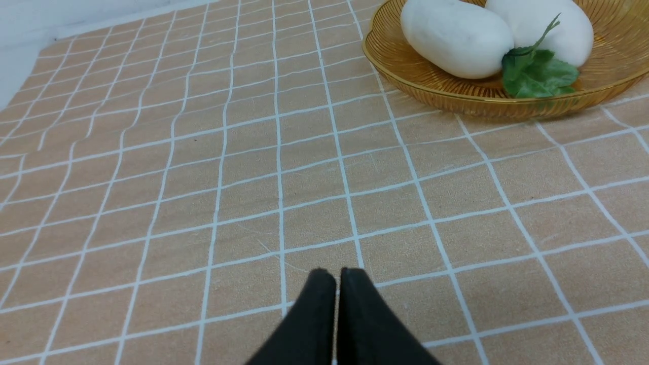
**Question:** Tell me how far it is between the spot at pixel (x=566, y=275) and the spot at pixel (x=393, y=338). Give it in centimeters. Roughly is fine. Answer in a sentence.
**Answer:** The vector from the spot at pixel (x=566, y=275) to the spot at pixel (x=393, y=338) has a length of 20 centimeters.

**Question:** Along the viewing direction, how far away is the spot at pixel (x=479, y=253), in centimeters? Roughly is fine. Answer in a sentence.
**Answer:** The distance from the camera to the spot at pixel (x=479, y=253) is 26 centimeters.

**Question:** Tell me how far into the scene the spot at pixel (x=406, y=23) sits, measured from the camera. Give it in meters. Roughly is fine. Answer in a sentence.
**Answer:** Measured from the camera, the spot at pixel (x=406, y=23) is 0.41 meters away.

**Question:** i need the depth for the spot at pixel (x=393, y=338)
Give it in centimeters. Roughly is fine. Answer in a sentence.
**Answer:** The estimated depth of the spot at pixel (x=393, y=338) from the camera is 8 centimeters.

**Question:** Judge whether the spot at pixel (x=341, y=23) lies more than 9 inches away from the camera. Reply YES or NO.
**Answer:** YES.

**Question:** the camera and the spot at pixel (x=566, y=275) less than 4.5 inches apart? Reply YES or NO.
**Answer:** NO.

